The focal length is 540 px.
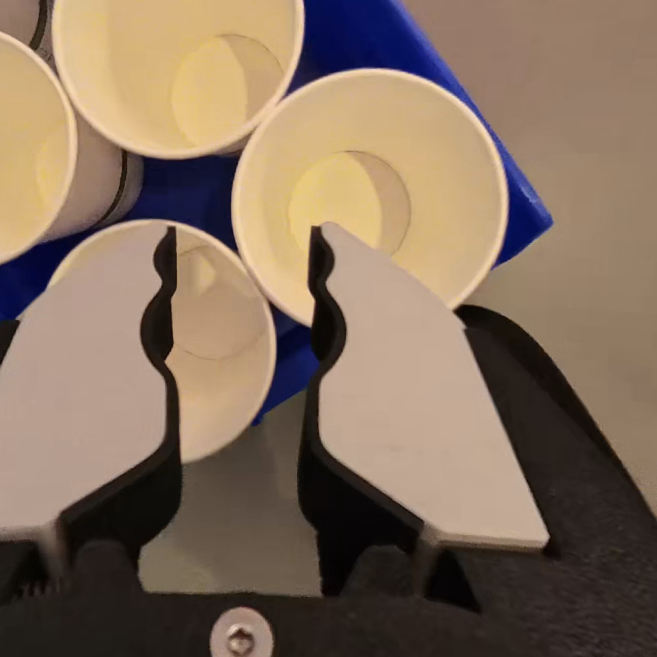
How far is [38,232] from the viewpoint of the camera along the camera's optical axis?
18.5 cm

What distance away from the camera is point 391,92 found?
0.182 meters

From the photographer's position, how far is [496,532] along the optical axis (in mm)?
70

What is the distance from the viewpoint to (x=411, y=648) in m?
0.055

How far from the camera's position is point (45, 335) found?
3.34 inches

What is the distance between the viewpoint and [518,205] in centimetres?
19.7

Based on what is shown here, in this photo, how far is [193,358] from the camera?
24.0cm

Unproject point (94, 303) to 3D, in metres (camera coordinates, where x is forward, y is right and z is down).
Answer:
(0.093, -0.043, -0.005)

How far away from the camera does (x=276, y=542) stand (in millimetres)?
326

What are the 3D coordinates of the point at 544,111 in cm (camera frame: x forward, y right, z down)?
(28.1, 10.5, -11.1)

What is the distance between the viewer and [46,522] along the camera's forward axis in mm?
62

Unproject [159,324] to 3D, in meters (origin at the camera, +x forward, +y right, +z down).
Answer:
(0.095, -0.031, -0.001)
